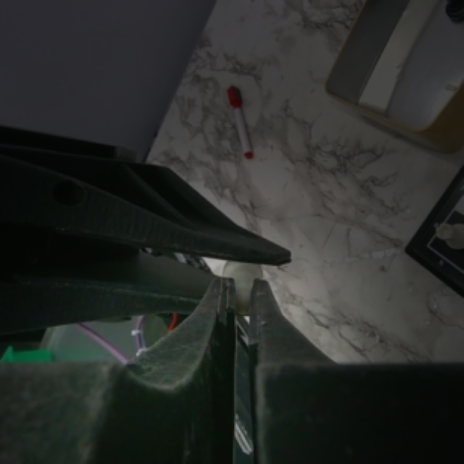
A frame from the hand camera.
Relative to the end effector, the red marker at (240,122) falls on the left.
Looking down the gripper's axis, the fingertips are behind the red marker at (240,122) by 35.2 centimeters.
